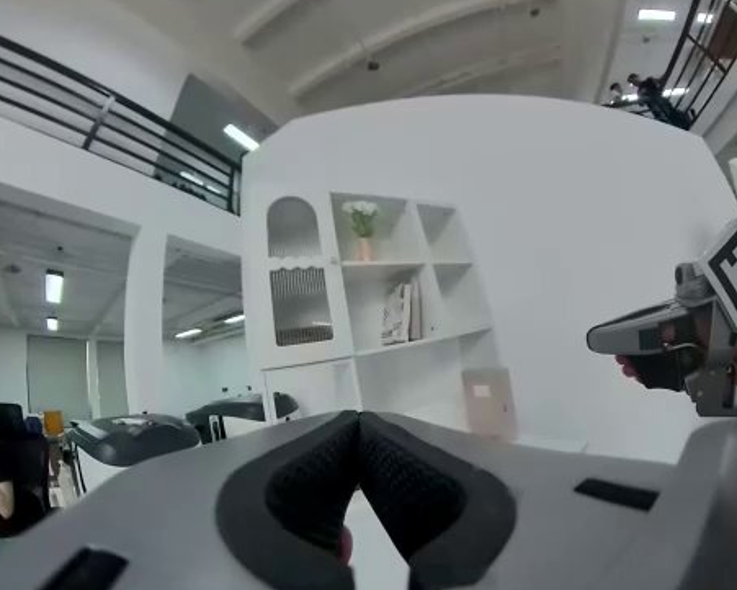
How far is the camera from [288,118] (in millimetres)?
3830

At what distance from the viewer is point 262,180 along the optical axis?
227.0 cm

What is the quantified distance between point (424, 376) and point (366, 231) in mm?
859

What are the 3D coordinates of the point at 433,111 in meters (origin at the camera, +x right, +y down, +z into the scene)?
(0.507, -1.377, 1.583)

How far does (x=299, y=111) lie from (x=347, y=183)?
13.199 ft

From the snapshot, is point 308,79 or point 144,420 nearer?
point 144,420

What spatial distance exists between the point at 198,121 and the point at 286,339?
4.649 m

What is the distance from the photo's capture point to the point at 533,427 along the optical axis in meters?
0.943

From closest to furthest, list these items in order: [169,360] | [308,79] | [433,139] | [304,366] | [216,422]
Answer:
[304,366] < [216,422] < [433,139] < [308,79] < [169,360]

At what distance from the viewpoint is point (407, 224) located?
1.128 meters

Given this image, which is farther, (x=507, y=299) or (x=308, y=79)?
(x=308, y=79)

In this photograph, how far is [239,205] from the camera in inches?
98.38

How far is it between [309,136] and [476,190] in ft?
5.596

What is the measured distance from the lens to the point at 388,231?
127.1 cm

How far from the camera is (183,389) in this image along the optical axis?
5244mm

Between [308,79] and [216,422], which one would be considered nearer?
[216,422]

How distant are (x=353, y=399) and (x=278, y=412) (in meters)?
0.849

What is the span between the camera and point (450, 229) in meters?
1.257

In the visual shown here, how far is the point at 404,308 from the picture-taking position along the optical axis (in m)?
1.009

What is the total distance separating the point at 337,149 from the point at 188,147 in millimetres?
1826

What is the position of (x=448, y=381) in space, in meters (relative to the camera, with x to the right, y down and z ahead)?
(0.439, 0.474, 1.290)

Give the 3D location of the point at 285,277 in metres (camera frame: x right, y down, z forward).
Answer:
(-0.266, -0.057, 0.762)

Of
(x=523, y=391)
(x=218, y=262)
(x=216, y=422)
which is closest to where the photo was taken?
(x=523, y=391)
